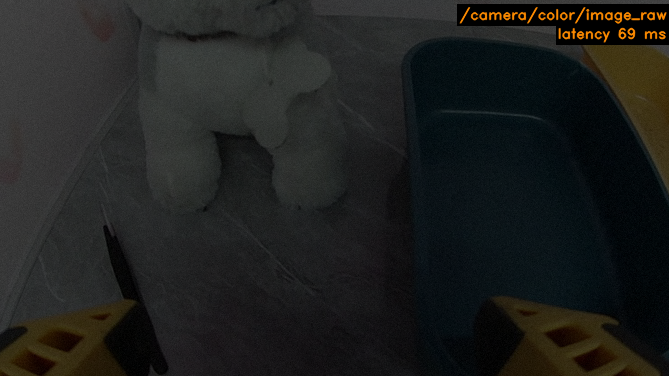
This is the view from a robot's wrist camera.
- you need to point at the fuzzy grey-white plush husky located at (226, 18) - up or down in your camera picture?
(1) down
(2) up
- (2) up
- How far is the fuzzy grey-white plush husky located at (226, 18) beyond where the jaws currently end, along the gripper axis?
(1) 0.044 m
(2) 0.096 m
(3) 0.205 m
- (2) 0.096 m
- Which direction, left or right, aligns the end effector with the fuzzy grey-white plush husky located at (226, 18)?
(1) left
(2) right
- (1) left
